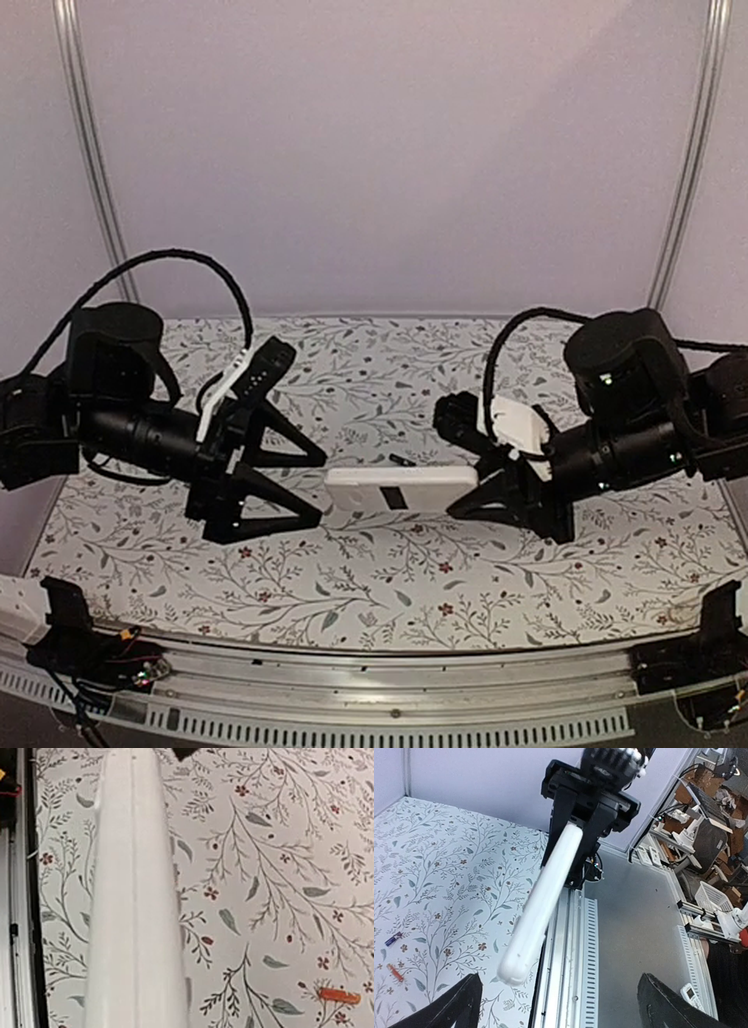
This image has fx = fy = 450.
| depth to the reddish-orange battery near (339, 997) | 15.8 inches. |
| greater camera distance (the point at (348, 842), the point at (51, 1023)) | The point at (348, 842). |
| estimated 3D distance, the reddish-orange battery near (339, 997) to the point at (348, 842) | 8.3 inches. |
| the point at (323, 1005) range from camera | 15.7 inches. |
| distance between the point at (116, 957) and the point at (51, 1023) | 12.4 inches. |
